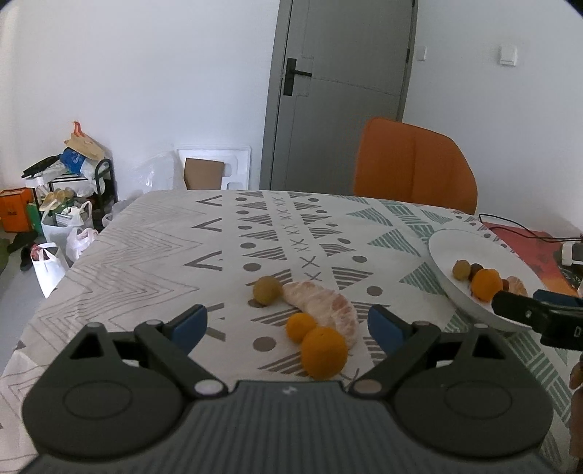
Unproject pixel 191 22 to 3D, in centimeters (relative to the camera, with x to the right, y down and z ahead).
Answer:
(-56.4, -127.3, 109.8)

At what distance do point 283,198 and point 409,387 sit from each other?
42.2 centimetres

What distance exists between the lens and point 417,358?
0.232ft

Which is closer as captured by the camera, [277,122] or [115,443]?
[115,443]

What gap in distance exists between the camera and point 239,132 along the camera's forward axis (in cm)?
150.4

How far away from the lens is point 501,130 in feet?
2.61

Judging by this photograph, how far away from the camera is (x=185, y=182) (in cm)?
154.5

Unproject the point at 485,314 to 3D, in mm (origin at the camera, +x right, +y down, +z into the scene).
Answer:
(196, 70, 212)

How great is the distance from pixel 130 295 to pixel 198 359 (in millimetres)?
101

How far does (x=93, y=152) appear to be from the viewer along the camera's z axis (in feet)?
4.12

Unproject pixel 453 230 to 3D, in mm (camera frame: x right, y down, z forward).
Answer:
(245, -20, 353)

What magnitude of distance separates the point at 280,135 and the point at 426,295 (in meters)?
1.46

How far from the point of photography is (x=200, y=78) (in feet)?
4.26

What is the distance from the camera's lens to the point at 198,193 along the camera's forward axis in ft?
1.48

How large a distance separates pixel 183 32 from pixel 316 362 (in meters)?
1.73

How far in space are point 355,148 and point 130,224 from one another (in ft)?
5.12

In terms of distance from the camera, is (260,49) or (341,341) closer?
(341,341)

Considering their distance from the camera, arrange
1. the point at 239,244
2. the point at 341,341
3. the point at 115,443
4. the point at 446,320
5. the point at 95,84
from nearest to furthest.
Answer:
the point at 115,443 < the point at 341,341 < the point at 446,320 < the point at 239,244 < the point at 95,84

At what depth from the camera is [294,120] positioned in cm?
150.0

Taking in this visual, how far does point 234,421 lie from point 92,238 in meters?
1.46

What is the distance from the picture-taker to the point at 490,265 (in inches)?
12.86

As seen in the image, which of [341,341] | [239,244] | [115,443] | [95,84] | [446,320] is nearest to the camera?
[115,443]

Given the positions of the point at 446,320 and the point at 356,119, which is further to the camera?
the point at 356,119
